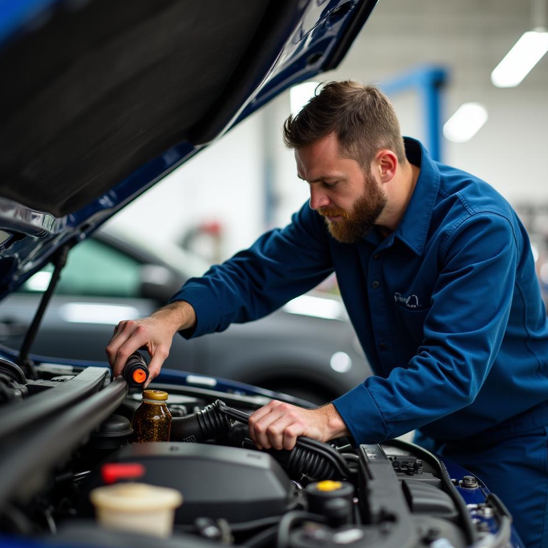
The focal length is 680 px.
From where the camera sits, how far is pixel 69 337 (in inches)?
135

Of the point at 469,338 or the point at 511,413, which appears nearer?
the point at 469,338

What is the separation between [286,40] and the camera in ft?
4.55

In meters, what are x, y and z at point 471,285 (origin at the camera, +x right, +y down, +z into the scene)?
(0.43, 0.02, 1.47)

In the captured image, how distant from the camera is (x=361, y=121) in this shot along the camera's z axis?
1667 mm

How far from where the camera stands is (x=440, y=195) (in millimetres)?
1727

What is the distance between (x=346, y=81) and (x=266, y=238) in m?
0.53

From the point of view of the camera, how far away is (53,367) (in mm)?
1936

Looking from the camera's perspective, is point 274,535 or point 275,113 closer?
point 274,535

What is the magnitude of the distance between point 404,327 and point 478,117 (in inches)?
401

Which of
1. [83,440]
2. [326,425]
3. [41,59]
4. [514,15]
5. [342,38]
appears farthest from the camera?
[514,15]

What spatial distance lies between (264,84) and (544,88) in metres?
12.8

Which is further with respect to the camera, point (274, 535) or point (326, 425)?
point (326, 425)

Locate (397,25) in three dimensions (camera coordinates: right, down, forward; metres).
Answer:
(2.05, -4.14, 11.32)

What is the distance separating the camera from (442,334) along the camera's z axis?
142 centimetres

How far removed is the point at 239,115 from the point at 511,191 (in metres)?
12.2

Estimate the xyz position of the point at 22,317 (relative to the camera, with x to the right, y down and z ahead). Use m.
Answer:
(-1.26, 0.22, 3.41)

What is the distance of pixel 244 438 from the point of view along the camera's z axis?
57.1 inches

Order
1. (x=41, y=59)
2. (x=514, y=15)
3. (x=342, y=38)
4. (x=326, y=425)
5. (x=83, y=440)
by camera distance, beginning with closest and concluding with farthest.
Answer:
(x=41, y=59) < (x=83, y=440) < (x=326, y=425) < (x=342, y=38) < (x=514, y=15)

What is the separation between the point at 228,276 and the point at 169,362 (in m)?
1.57

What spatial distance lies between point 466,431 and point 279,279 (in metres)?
0.67

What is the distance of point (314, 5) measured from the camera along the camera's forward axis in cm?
131

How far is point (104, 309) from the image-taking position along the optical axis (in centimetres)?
351
